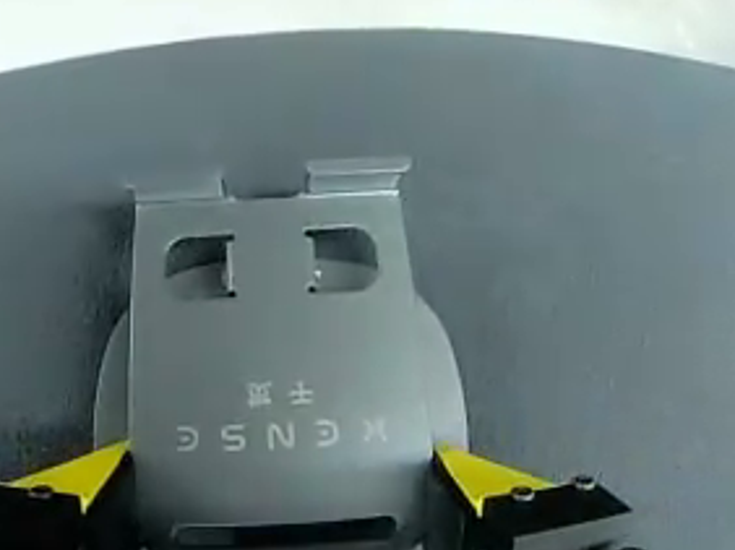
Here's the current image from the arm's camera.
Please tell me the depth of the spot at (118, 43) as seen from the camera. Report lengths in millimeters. Approximately 1028 mm
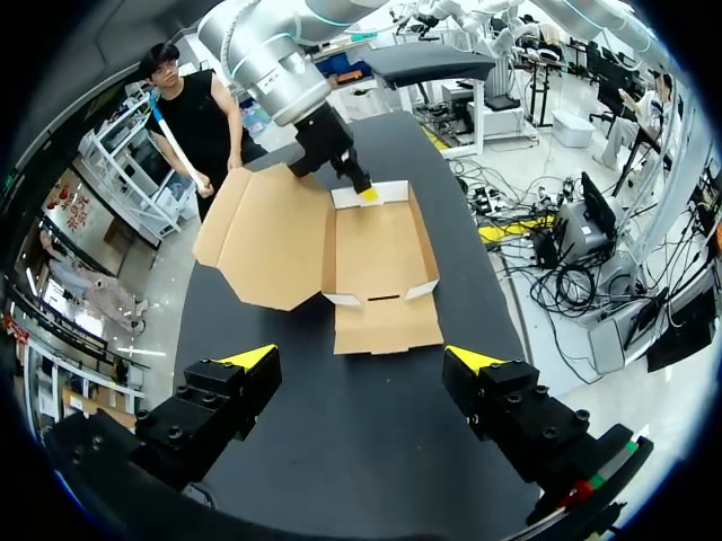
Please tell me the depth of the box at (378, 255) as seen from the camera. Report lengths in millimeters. Approximately 376 mm
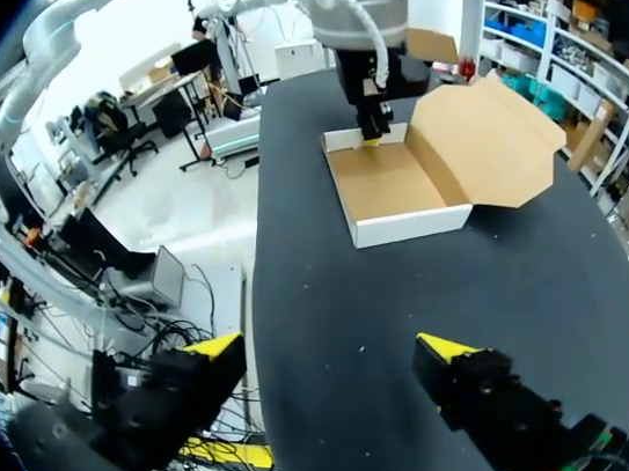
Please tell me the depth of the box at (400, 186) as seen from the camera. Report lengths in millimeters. Approximately 313 mm
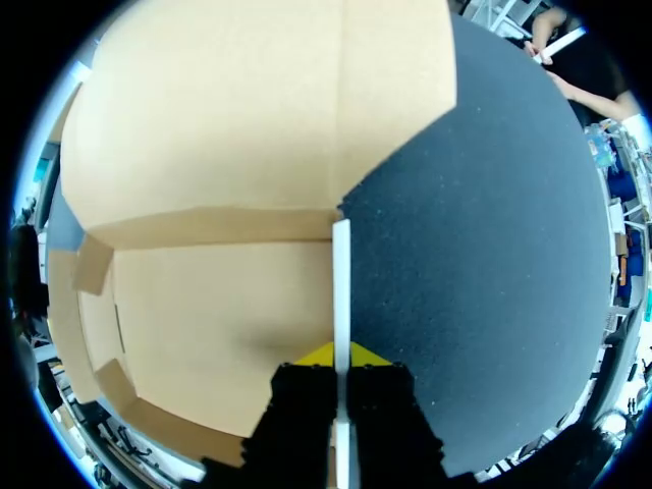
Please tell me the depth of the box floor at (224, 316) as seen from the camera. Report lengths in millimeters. Approximately 106 mm
